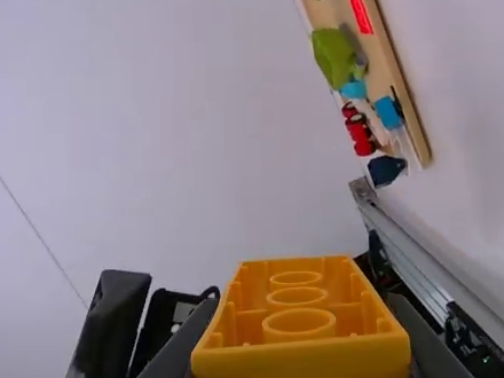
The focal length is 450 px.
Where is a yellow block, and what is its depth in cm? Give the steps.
Location: (302, 344)
Endpoints: (198, 343), (407, 339)
Apparent span = sqrt((407 - 198)^2 + (343 - 339)^2) = 209 px
Real span: about 3.5 cm
Depth = focal length * real span / apparent span = 450 * 3.5 / 209 = 7.5 cm
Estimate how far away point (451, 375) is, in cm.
7.1
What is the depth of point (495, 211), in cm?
43.2
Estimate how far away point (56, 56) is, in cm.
74.1
